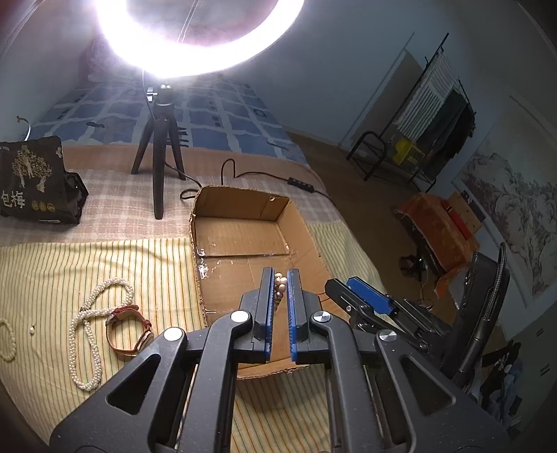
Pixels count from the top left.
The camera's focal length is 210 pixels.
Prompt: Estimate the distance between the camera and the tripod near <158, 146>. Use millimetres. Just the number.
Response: 267

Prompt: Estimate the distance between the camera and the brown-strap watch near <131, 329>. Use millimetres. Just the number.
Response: 183

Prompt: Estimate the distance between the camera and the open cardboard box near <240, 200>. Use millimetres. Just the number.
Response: 350

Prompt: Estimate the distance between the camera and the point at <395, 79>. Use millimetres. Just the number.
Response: 1573

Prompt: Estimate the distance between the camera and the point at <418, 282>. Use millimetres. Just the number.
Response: 1099

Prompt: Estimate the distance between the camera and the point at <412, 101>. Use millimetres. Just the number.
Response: 1373

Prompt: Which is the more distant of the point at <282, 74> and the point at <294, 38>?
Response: point at <282, 74>

